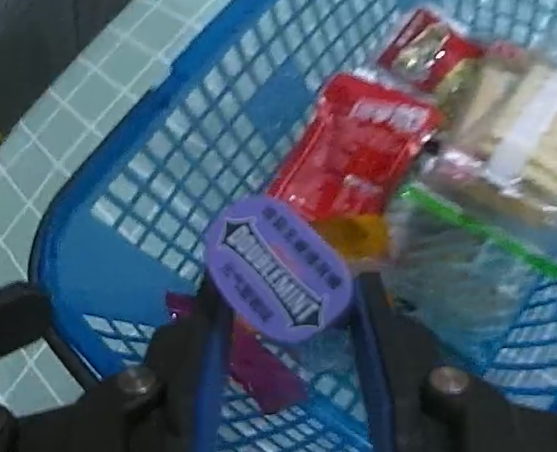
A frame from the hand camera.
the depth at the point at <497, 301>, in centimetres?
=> I'd estimate 20.3 centimetres.
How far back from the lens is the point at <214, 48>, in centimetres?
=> It's roughly 18.9 centimetres from the lens.
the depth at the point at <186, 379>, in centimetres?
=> About 8.5 centimetres.
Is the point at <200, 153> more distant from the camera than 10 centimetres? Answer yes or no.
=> yes
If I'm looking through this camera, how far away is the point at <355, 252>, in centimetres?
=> The point at <355, 252> sits about 22.7 centimetres away.
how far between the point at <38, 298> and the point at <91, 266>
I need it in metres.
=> It comes to 0.081 metres.
